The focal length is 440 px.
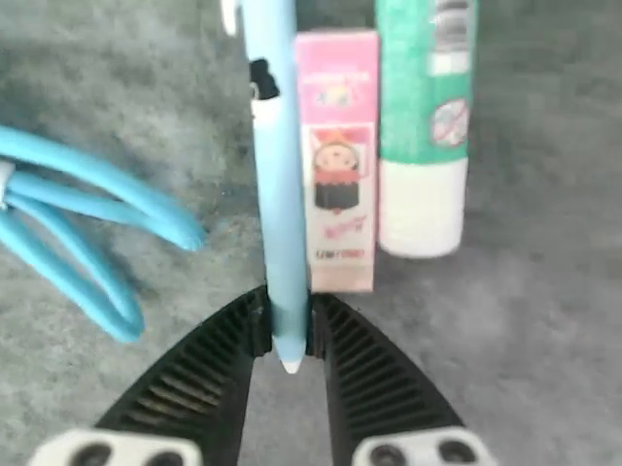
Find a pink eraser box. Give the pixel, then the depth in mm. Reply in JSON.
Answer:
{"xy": [335, 165], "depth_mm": 100}

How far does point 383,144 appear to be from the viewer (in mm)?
99

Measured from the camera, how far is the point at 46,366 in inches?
5.82

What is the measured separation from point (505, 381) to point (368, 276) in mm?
67

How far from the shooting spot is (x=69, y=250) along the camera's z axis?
127 mm

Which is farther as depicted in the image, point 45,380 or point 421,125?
point 45,380

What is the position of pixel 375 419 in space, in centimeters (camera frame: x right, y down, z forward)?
(1.1, 3.6, 8.5)

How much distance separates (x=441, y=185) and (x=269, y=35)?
0.05 metres

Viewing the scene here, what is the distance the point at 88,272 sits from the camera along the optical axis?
12.9cm

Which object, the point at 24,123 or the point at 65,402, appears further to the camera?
the point at 65,402

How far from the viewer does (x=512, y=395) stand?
0.14 meters

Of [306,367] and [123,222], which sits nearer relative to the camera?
[123,222]

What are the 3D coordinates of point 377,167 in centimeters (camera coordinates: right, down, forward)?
(1.3, -1.5, 10.2)

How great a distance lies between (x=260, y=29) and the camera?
9.0cm

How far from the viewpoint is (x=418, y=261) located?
0.409ft

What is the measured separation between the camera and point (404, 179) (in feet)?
0.33

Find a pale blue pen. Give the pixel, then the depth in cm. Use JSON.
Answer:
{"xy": [277, 146], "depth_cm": 9.7}

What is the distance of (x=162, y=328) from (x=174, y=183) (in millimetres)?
49

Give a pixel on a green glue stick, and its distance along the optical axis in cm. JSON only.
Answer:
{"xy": [423, 127], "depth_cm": 9.4}

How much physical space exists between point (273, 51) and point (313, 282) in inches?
2.18
